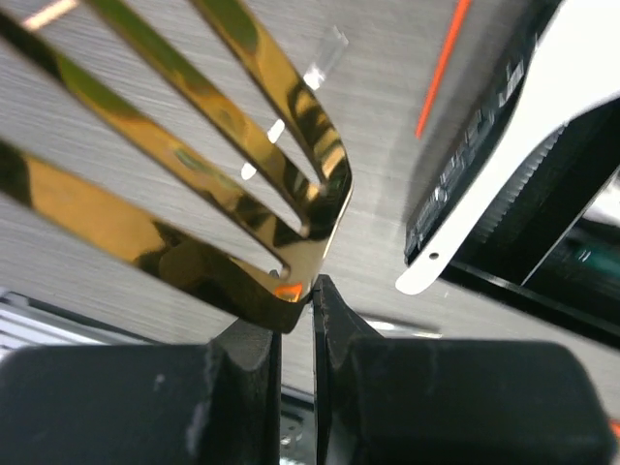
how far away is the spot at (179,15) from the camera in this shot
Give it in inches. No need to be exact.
10 in.
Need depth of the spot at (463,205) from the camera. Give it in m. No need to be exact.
0.22 m.
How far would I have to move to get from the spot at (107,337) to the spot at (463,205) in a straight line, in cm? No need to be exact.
42 cm.
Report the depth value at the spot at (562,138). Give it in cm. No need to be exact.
23 cm.
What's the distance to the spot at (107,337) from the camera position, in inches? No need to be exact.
18 in.
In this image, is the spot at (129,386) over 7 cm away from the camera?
No.
